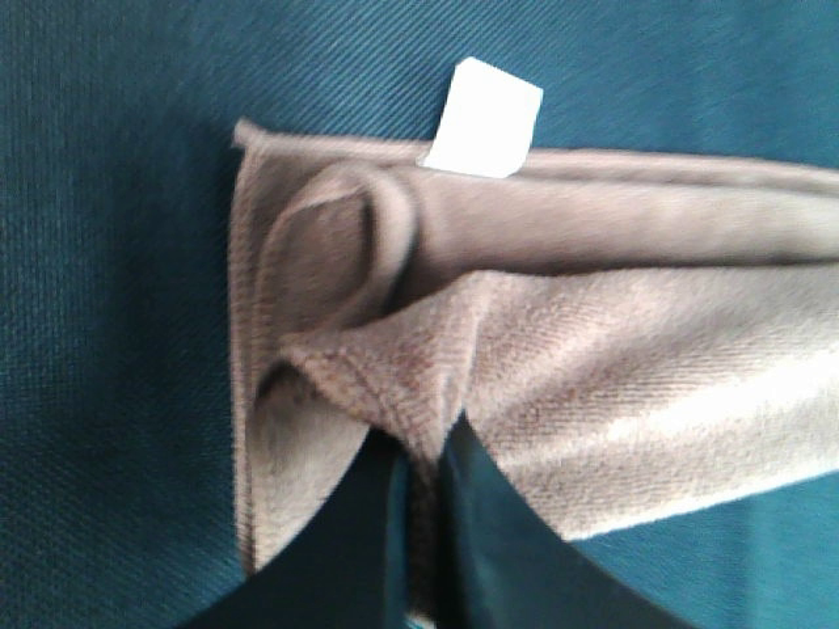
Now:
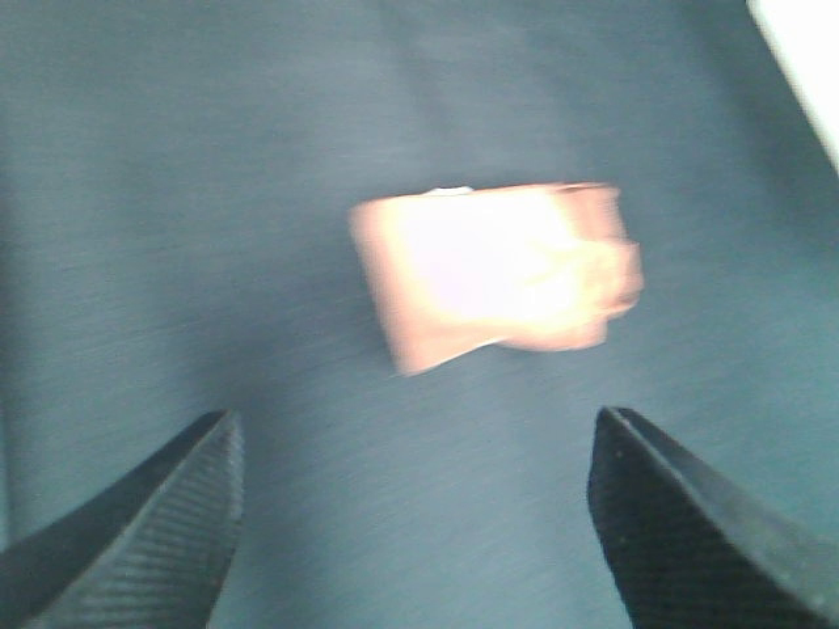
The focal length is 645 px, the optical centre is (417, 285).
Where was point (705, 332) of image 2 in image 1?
out of view
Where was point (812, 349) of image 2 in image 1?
out of view
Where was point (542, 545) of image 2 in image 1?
out of view
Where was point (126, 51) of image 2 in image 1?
out of view
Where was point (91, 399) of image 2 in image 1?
out of view
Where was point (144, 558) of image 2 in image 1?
on the gripper
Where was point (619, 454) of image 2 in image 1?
on the gripper
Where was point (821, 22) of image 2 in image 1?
out of view
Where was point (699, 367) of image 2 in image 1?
out of view
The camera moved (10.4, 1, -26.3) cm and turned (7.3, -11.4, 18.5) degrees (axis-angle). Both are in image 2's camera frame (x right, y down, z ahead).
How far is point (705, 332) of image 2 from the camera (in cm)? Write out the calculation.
In image 1: out of view, so can't triangulate
Depth by eye ≈ 48.7 cm
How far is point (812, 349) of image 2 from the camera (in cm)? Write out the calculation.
In image 1: out of view, so can't triangulate
Depth by eye ≈ 50.2 cm
